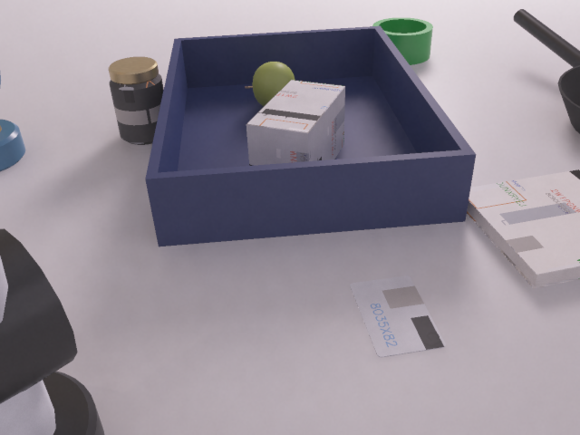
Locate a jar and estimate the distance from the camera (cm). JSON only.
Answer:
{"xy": [136, 98], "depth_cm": 70.7}

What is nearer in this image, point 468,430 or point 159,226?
point 468,430

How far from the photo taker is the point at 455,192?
568 mm

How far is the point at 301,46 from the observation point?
87.2 centimetres

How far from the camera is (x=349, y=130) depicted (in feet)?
2.48

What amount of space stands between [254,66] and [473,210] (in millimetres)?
433

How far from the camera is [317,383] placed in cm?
42.8

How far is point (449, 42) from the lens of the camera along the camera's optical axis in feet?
3.39

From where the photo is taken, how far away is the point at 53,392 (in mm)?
385

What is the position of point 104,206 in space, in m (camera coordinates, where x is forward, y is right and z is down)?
(0.633, -0.197, -0.012)

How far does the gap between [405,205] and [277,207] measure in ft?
0.40

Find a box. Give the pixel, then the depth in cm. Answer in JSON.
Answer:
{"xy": [298, 125], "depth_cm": 59.9}

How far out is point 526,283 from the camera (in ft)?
1.68

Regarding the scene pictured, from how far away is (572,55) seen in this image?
83.2cm

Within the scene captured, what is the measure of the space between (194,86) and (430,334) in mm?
572

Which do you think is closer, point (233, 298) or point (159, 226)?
point (233, 298)

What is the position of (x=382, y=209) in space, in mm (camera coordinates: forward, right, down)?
(571, 89, -7)

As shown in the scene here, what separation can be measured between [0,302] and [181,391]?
17.6 centimetres
